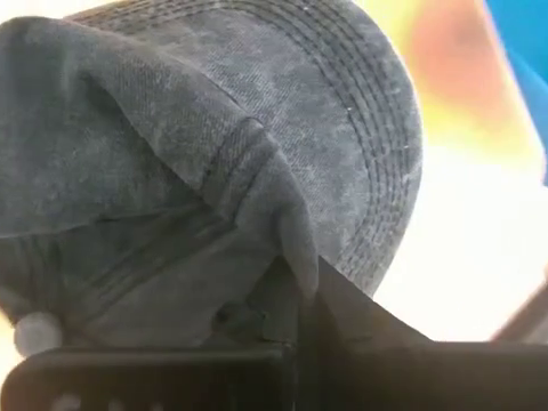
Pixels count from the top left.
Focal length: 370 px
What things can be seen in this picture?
a grey cap, dark gripper parts, and a blurry bright background
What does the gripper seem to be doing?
picking up or handling a cap
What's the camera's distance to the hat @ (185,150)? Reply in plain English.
About 9.4 cm from the camera.
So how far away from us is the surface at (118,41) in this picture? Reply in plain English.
Roughly 9.3 cm.
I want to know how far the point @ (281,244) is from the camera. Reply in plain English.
Approximately 9.4 cm.
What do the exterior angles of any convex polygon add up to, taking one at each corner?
They always add up to 360 degrees.
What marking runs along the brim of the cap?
curved rows of stitching
